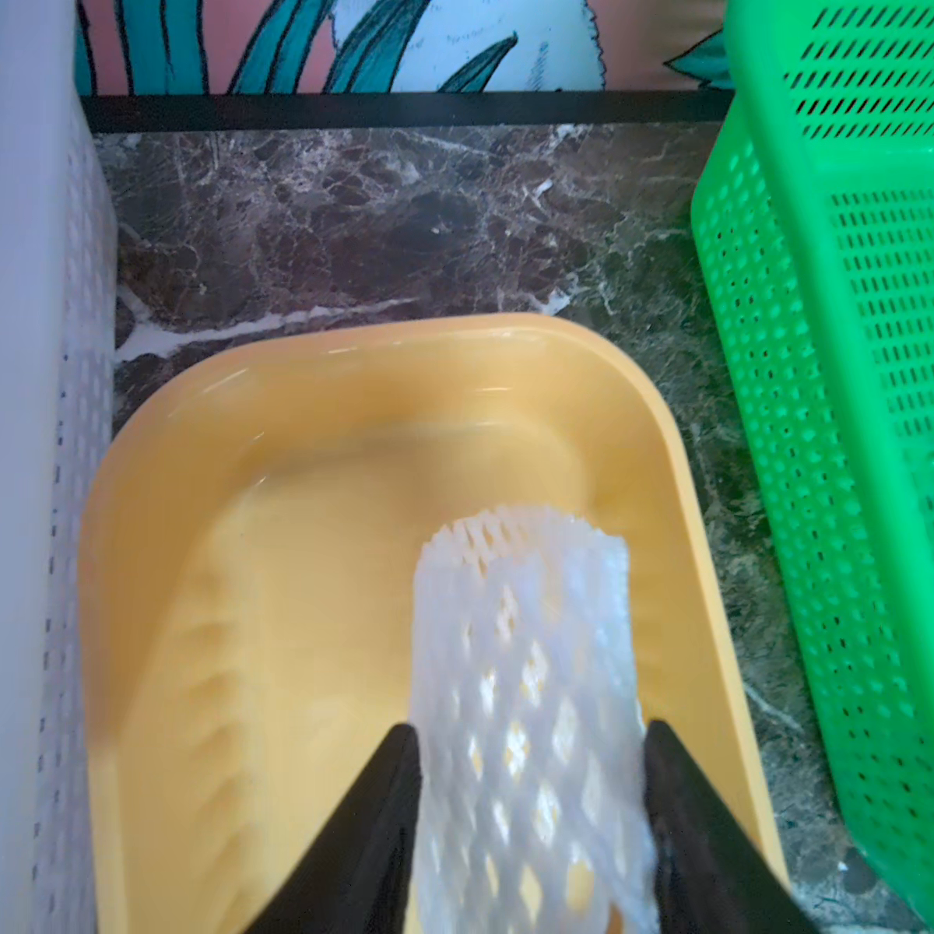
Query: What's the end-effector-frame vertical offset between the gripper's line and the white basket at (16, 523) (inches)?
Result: The up/down offset of the white basket at (16, 523) from the tool axis, in the end effector's frame, is 1.4 in up.
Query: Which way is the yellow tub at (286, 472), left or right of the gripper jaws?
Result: The yellow tub is positioned to the gripper's left.
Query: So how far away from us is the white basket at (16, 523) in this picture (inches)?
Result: The distance from the camera to the white basket at (16, 523) is 3.6 in.
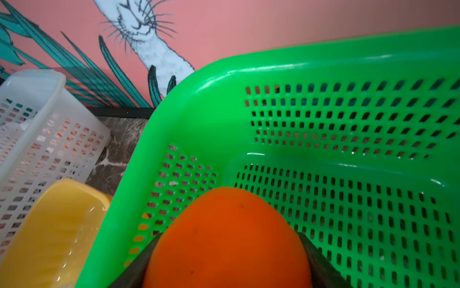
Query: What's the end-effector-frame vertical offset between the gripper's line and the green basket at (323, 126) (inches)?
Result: The up/down offset of the green basket at (323, 126) from the tool axis, in the end effector's frame, is 1.7 in up.
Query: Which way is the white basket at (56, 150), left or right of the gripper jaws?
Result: The white basket at (56, 150) is positioned to the gripper's left.
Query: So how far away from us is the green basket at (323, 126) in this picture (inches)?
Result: The distance from the camera to the green basket at (323, 126) is 5.1 in.
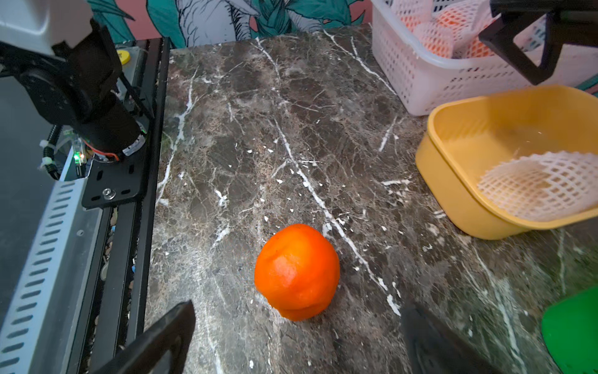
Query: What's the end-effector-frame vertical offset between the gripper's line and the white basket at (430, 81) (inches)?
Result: The up/down offset of the white basket at (430, 81) from the tool axis, in the end effector's frame, is 3.4 in up.
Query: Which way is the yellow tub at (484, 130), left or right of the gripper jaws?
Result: The yellow tub is positioned to the gripper's right.
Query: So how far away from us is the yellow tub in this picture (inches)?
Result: The distance from the camera to the yellow tub is 12.6 in.
